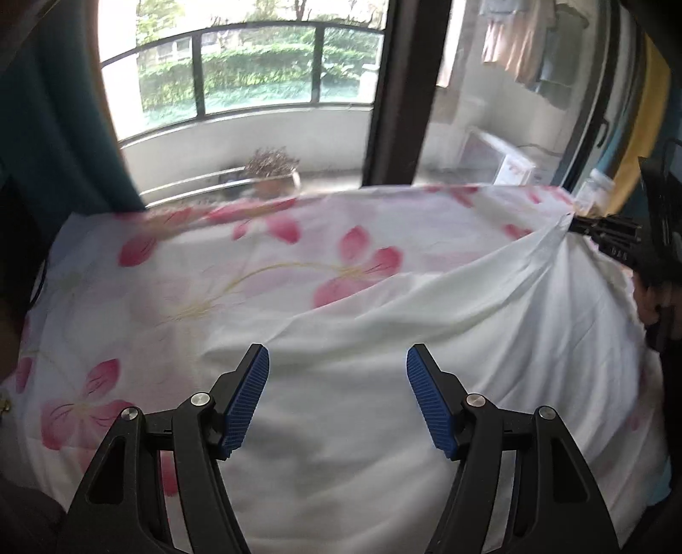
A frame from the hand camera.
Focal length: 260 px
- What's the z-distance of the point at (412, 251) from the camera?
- 9.4 inches
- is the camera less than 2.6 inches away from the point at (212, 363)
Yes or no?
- no
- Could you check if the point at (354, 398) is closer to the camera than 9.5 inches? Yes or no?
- yes
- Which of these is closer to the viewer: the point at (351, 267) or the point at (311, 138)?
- the point at (351, 267)
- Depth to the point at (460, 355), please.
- 6.2 inches
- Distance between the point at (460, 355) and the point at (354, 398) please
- 3.0 inches
